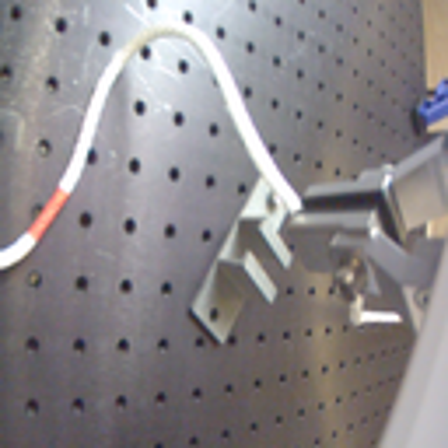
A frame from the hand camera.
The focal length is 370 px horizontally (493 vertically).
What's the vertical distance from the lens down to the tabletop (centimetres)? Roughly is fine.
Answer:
18
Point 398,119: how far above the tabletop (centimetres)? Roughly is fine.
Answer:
0
